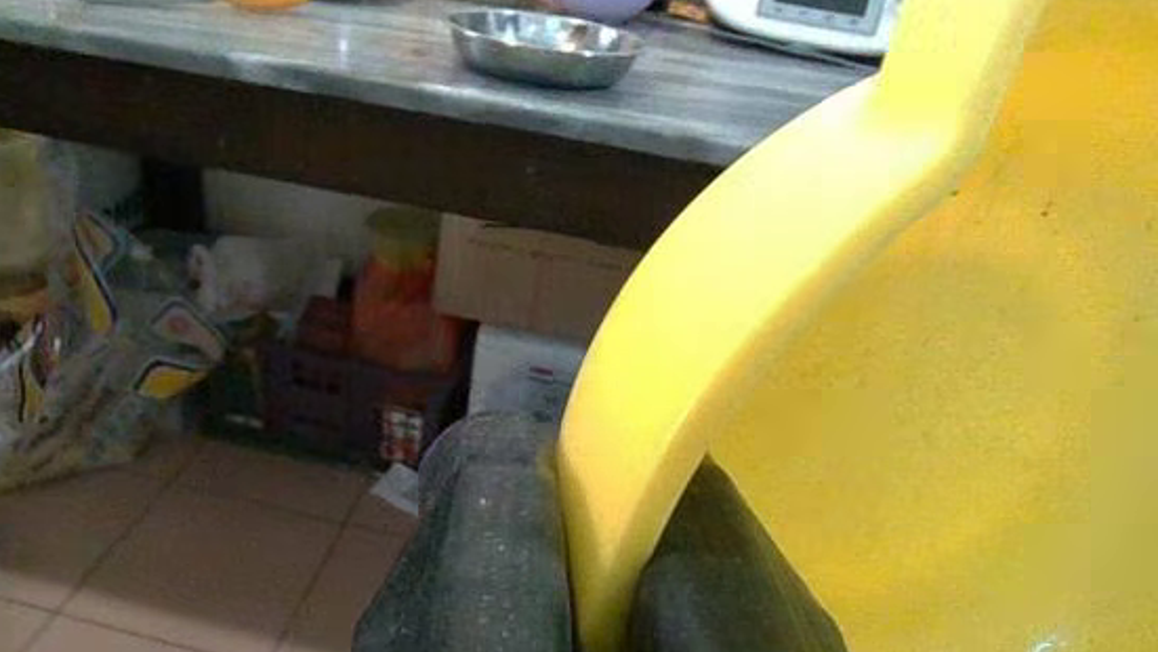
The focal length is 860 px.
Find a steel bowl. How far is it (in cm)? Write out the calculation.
Location: (576, 55)
Edges: (452, 33), (630, 63)
Span in pixels = sqrt((630 - 452)**2 + (63 - 33)**2) = 181 px
Physical span ~ 12.9 cm
Distance from the camera = focal length * physical span / span in pixels = 860 * 12.9 / 181 = 61.3 cm
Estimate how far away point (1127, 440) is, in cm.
13.0
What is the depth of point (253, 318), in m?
1.267
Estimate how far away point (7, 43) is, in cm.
63.4
